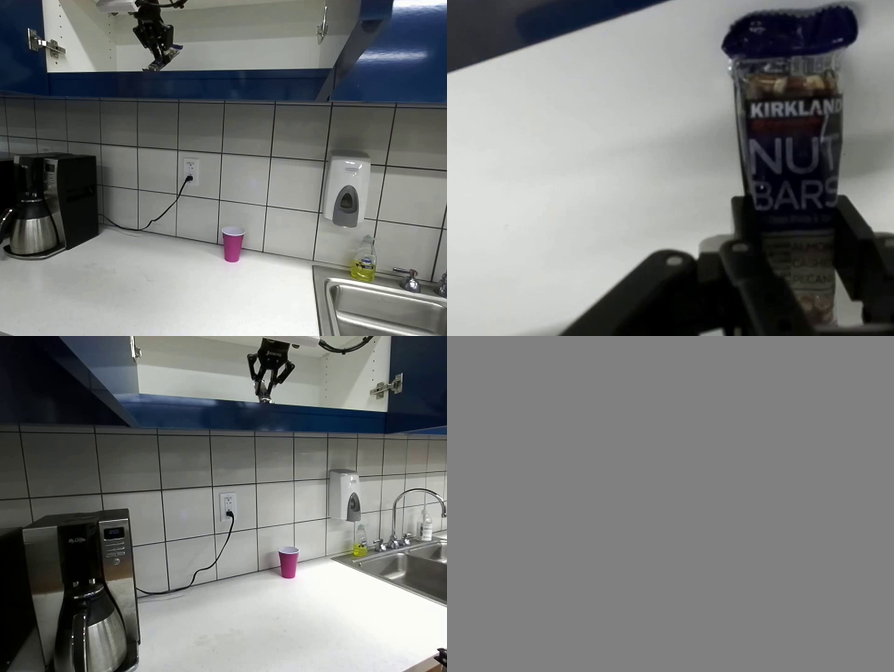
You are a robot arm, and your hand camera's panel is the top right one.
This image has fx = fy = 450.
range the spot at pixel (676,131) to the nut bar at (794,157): 2.2 inches.
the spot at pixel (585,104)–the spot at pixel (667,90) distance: 1.2 inches.
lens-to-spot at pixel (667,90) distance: 6.5 inches.
